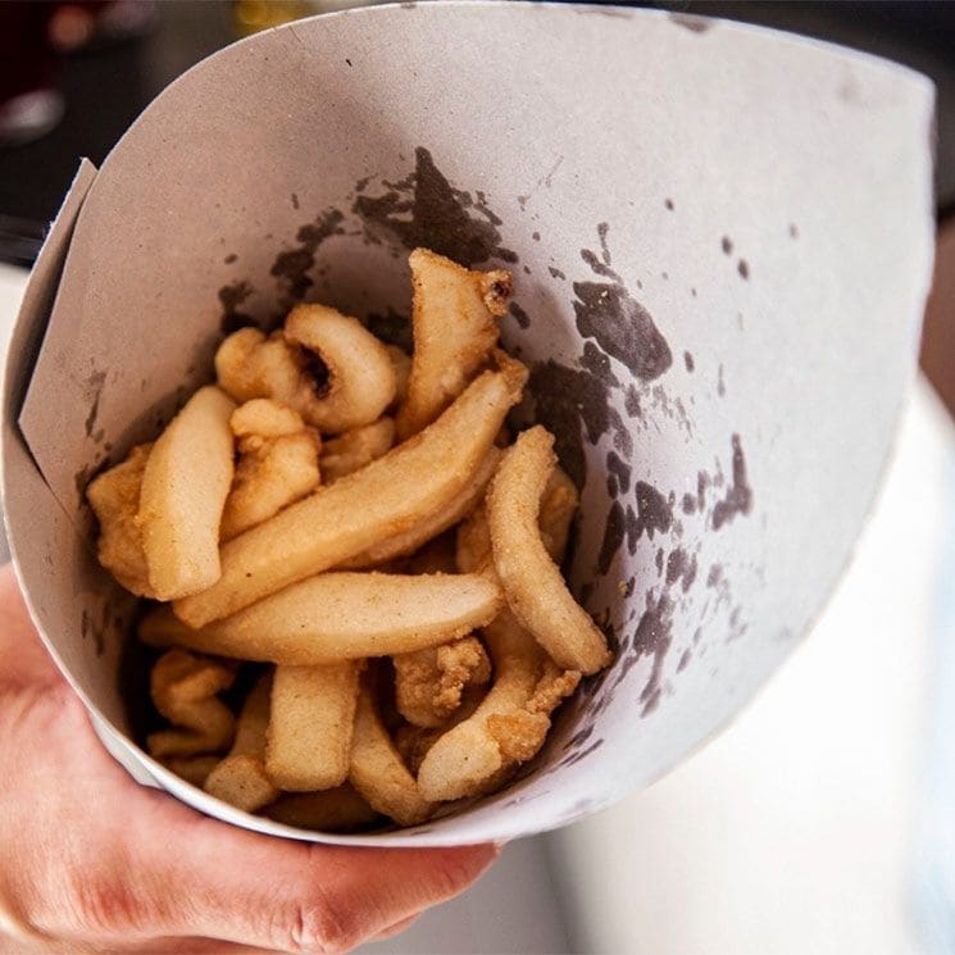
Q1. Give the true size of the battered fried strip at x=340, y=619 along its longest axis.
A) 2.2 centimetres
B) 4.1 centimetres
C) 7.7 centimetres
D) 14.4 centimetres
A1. C)

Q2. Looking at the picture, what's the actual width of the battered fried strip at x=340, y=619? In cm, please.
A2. 1.8 centimetres

